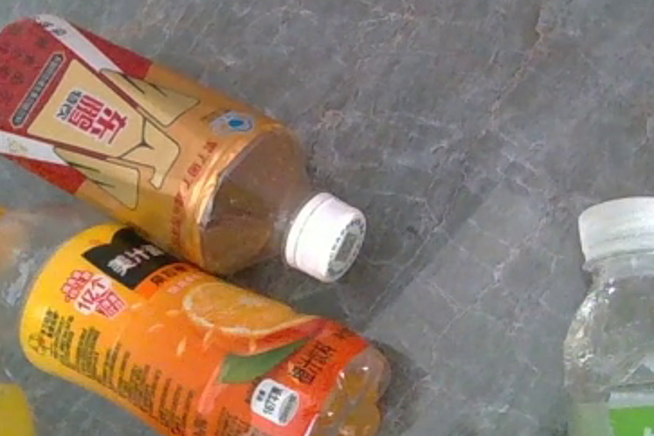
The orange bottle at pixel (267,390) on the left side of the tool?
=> yep
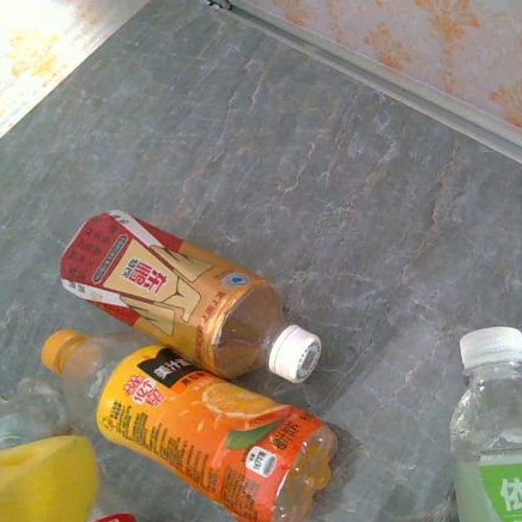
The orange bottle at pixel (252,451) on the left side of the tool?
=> yep
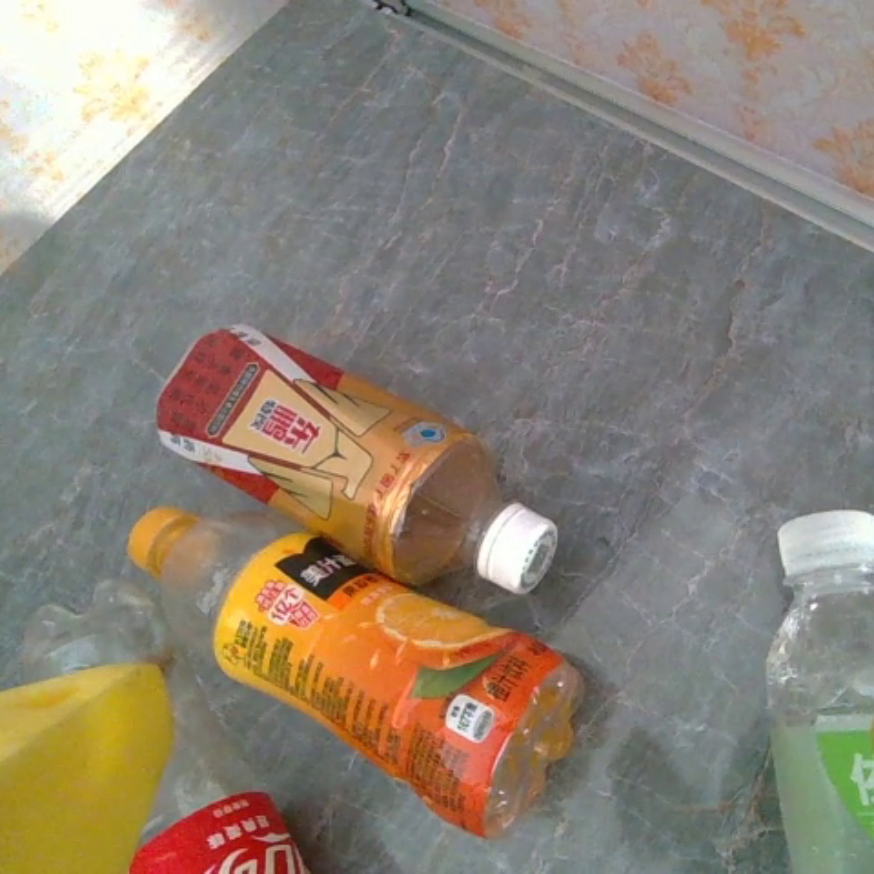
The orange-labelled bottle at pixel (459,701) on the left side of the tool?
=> yep
